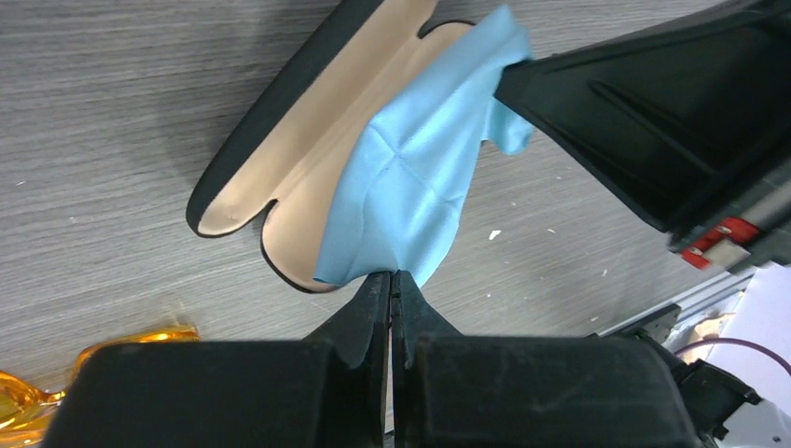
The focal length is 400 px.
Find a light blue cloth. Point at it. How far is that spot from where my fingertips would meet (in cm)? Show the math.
Where the fingertips would meet: pixel (388, 275), depth ≈ 14.9 cm
Light blue cloth: pixel (402, 189), depth ≈ 15.1 cm
Forward = object depth − fingertip depth = 15.1 − 14.9 = 0.2 cm
Right of the fingertips ≈ 0.5 cm
Down from the fingertips ≈ -3.2 cm
Straight-line distance = √(forward² + right² + down²) = √(0.2² + 0.5² + (-3.2)²) = 3.2 cm
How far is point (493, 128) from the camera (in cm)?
17.4
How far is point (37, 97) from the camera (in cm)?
15.5
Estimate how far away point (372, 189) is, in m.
0.146
